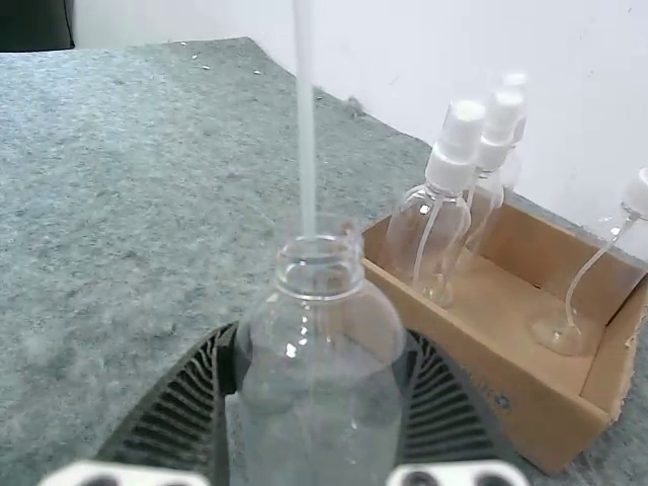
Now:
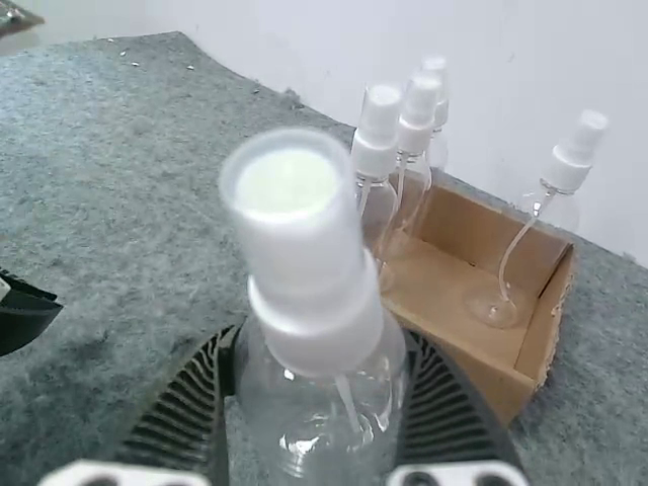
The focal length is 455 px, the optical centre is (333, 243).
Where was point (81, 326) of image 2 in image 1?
[152, 317]
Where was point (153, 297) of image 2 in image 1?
[218, 294]
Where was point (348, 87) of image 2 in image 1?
[412, 97]
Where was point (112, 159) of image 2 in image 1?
[183, 158]
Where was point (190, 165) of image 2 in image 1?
[255, 168]
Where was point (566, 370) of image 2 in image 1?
[635, 405]
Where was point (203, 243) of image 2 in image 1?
[265, 245]
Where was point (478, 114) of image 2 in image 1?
[547, 131]
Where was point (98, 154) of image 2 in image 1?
[170, 153]
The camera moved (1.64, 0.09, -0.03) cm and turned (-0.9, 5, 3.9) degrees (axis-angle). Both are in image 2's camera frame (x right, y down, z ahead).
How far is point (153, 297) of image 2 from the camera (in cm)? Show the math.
Same point in image 1: (218, 294)
Lens distortion: small
With the camera's turn undone = (218, 294) rotated by (0.9, -5, -3.9) degrees = (179, 297)
Disparity in x = 179 - 153 = 26 px
Pixels from centre = 179 - 333 = -154 px
Depth = (focal length · move right - pixels from centre · move ahead) / disparity = (455 · 1.64 - (-154) · (-0.03)) / 26 = (746.2 - 4.62) / 26 = 741.58 / 26 = 28.5 cm
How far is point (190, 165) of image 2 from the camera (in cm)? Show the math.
Same point in image 1: (255, 168)
Lens distortion: small
With the camera's turn undone = (255, 168) rotated by (0.9, -5, -3.9) degrees = (208, 166)
Disparity in x = 208 - 190 = 18 px
Pixels from centre = 208 - 333 = -125 px
Depth = (focal length · move right - pixels from centre · move ahead) / disparity = (455 · 1.64 - (-125) · (-0.03)) / 18 = (746.2 - 3.75) / 18 = 742.45 / 18 = 41.2 cm
